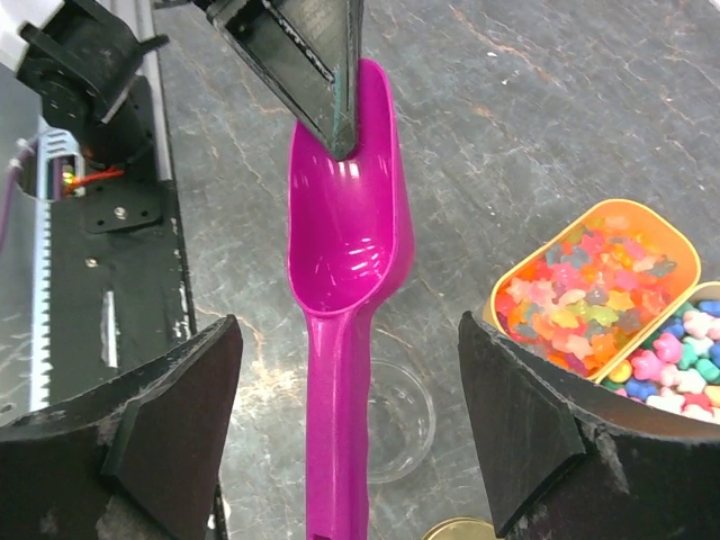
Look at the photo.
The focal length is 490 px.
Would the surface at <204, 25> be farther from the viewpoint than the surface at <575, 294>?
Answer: yes
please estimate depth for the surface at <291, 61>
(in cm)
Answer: 22.4 cm, roughly.
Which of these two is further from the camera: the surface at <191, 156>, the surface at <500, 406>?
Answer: The surface at <191, 156> is deeper.
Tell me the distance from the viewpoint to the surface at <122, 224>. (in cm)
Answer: Approximately 44.5 cm.
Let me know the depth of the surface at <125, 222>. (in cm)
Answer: Its depth is about 44.6 cm.
